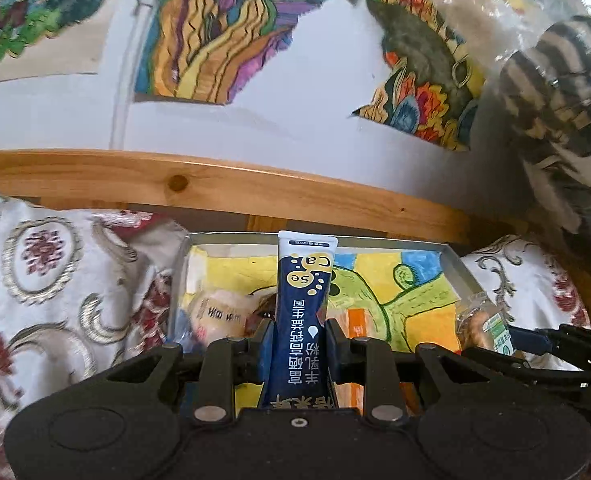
* **pixel 508,185 depth value:** 506 millimeters
* **more distant of pixel 328,198 / the patterned bedspread seen at 54,283:** Pixel 328,198
* **the pale wrapped bun seen at 219,311 camera range:** 243 millimeters
* **sensor-to-pixel 205,368 distance:** 79 millimeters
* **pixel 227,200 z distance from camera:** 322 millimeters
* **the dark blue stick sachet seen at 302,299 camera distance:** 136 millimeters
* **viewer distance to the wooden bed rail seen at 256,190:** 326 millimeters
